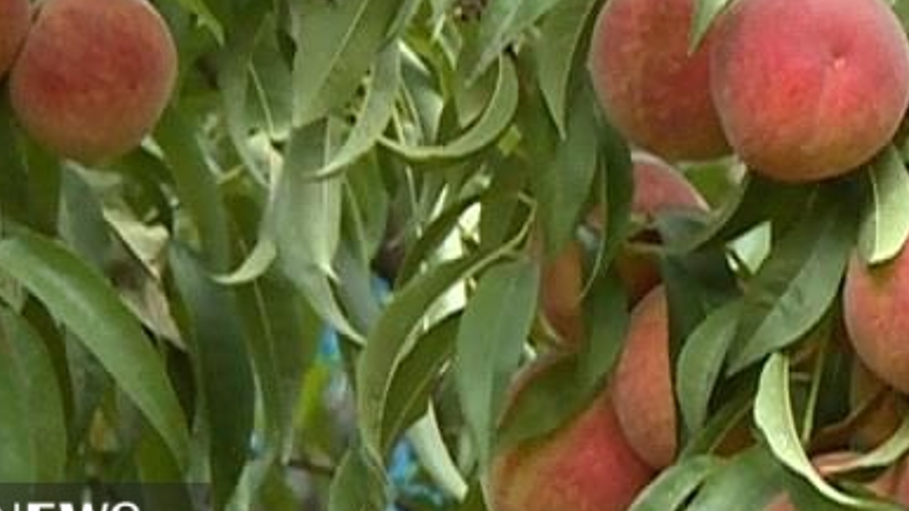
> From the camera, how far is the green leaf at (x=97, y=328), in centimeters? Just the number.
154.0
